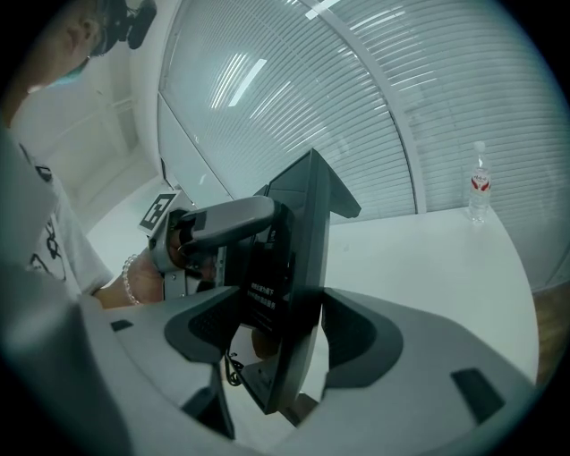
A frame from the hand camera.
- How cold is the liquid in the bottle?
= Can't tell from the photo.
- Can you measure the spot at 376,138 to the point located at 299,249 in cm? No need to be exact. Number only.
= 49
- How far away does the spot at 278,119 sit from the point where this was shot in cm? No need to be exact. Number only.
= 46
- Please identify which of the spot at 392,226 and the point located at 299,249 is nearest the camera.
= point located at 299,249
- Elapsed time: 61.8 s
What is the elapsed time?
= 61.8 s
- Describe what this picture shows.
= A gripper's jaws are around a dark, boxy object near a white table with a clear plastic bottle on it, while a person wearing a bracelet stands at the left and blinds cover the background.
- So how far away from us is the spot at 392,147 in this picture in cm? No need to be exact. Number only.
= 33
